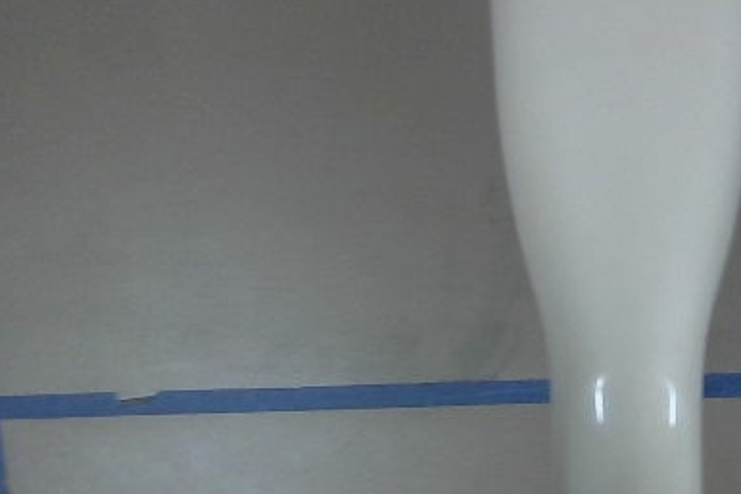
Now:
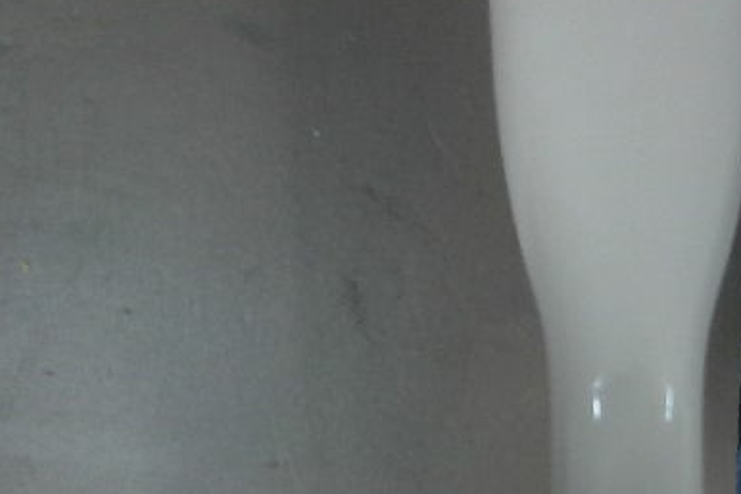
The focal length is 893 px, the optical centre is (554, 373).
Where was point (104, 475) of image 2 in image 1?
out of view
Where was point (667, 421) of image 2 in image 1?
moved
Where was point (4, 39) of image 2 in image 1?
out of view
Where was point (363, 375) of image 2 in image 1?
out of view
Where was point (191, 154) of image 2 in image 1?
out of view
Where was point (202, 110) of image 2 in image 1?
out of view
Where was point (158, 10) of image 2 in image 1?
out of view
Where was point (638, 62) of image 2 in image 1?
out of view
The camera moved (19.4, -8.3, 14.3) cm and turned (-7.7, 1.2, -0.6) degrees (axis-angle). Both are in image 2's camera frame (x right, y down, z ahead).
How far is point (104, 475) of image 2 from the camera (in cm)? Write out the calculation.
Match in image 1: out of view, so can't triangulate
Depth ≈ 21.1 cm
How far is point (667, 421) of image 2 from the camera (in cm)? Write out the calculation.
Match in image 1: it moved, so can't triangulate
Depth ≈ 13.1 cm
